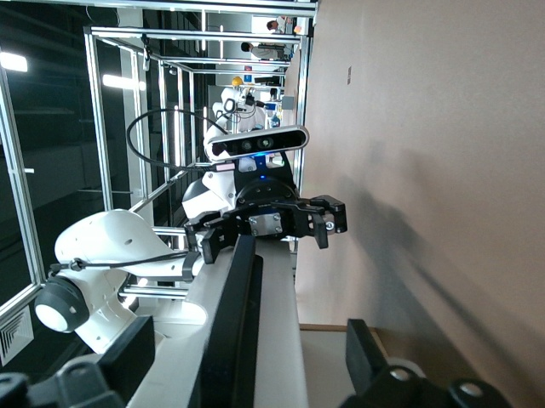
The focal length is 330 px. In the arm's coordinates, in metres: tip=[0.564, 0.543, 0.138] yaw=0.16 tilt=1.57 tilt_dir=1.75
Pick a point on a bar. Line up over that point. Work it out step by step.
Bar: at (233, 331)
Where the gripper would land: (252, 325)
Offset right in the picture ≈ 0.000 m
Offset up in the picture ≈ -0.007 m
Picture right, in the arm's axes = (cos(yaw), sin(yaw)) = (cos(0.16), sin(0.16)) = (0.987, 0.159)
Picture up, in the arm's axes = (-sin(yaw), cos(yaw)) = (-0.159, 0.987)
Move = offset right × picture right + offset up × picture up = 0.000 × (0.987, 0.159) + (-0.007) × (-0.159, 0.987) = (0.001, -0.007) m
New position = tip + move = (0.564, 0.543) + (0.001, -0.007) = (0.565, 0.536) m
Length of the move = √(0.001² + (-0.007)²) = 0.007 m
Lined up already (within 0.02 m)? 0.007 < 0.02, so yes
